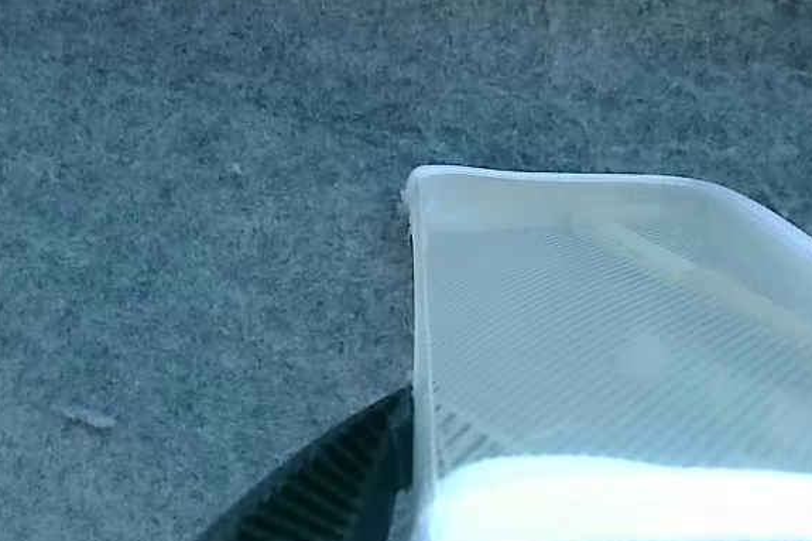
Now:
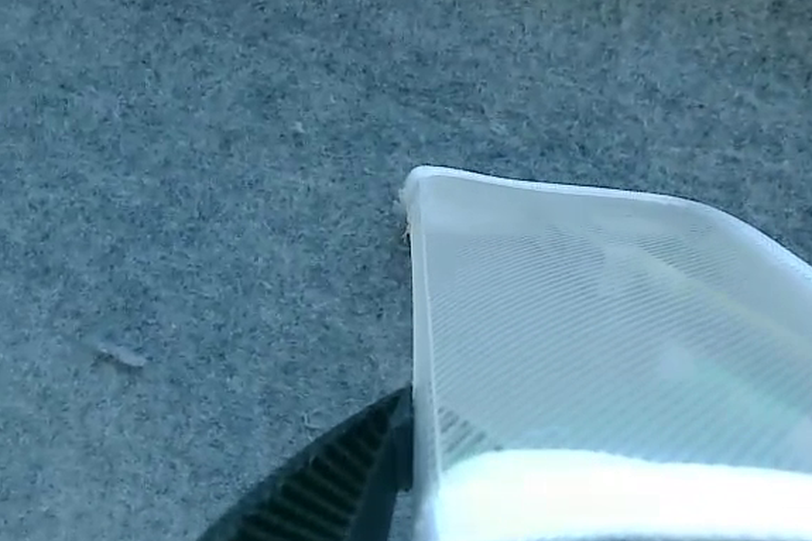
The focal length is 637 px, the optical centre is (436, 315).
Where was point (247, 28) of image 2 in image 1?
[172, 72]
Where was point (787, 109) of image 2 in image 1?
[728, 94]
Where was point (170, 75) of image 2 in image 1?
[100, 129]
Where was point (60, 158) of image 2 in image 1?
[2, 227]
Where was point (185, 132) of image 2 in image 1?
[123, 185]
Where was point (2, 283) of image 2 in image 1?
out of view
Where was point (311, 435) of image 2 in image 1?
hidden
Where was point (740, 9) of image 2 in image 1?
out of view
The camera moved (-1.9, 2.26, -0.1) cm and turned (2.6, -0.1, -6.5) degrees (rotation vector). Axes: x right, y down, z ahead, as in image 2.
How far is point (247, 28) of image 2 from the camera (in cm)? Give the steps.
Match in image 1: (172, 72)
Lens distortion: small
Without the rotation = (172, 72) rotated by (-2.6, 0.1, 6.5) degrees = (205, 77)
Shift in y = 77 − 28 = 49 px
Pixels from centre = 77 − 315 = -238 px
Depth = (focal length × move down − pixels from centre × move ahead) ÷ shift = (637 × 2.26 − (-238) × (-0.1)) ÷ 49 = (1439.62 − 23.8) ÷ 49 = 1415.82 ÷ 49 = 28.9 cm
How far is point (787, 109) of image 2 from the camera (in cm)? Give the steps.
Match in image 1: (728, 94)
Lens distortion: small
Without the rotation = (728, 94) rotated by (-2.6, 0.1, 6.5) degrees = (747, 160)
Shift in y = 160 − 109 = 51 px
Pixels from centre = 160 − 315 = -155 px
Depth = (focal length × move down − pixels from centre × move ahead) ÷ shift = (637 × 2.26 − (-155) × (-0.1)) ÷ 51 = (1439.62 − 15.5) ÷ 51 = 1424.12 ÷ 51 = 27.9 cm
